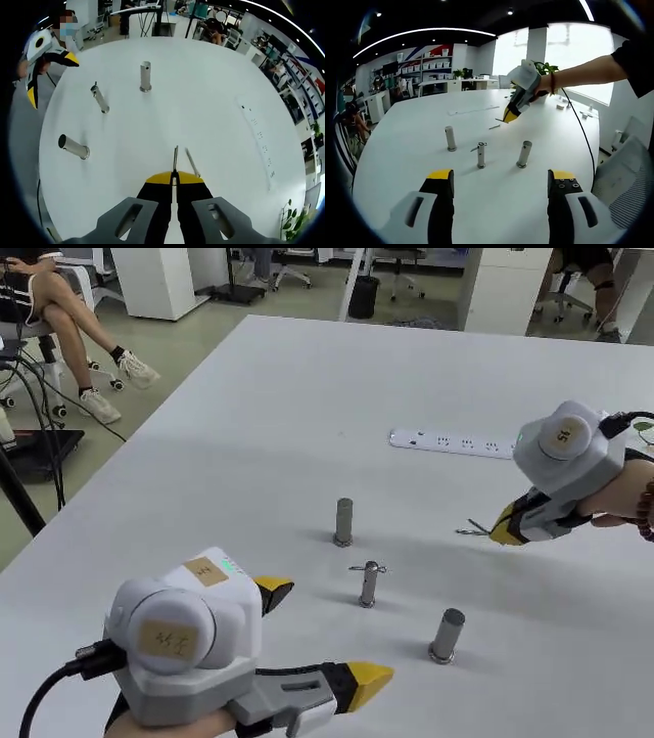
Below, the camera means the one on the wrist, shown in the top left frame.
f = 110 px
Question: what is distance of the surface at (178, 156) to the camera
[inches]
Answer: 6.8

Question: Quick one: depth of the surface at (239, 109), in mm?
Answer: 251

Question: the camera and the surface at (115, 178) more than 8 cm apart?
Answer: Yes

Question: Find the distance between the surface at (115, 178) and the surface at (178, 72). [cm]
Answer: 28.5

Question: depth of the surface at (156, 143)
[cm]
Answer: 17.7

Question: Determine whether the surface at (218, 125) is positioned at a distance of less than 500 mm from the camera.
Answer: Yes

